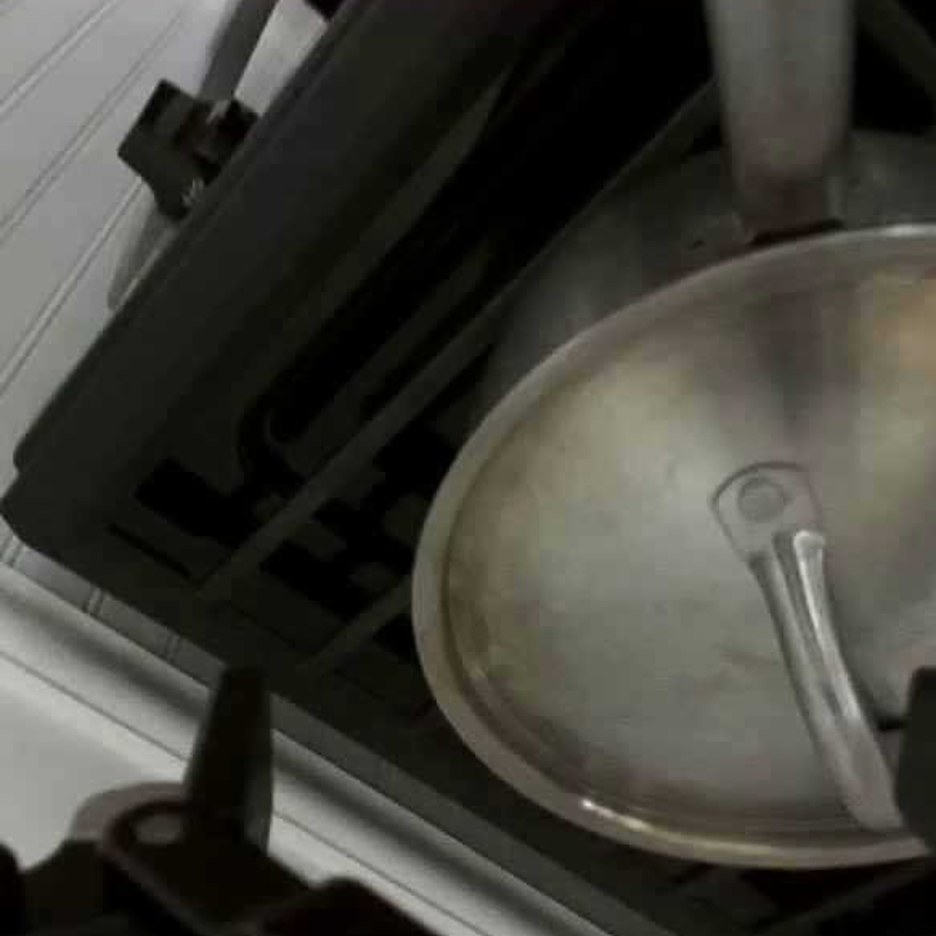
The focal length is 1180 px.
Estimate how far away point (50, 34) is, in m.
0.813
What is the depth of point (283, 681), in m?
0.437
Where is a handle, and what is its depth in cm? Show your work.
Pixel: (784, 34)
Endpoints: (723, 111), (850, 111)
Size in the image = 850 − 723 = 127 px
Physical size ≈ 2.1 cm
Depth = focal length × physical size / size in the image = 1180 × 2.1 / 127 = 19.5 cm
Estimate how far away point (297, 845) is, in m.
0.525
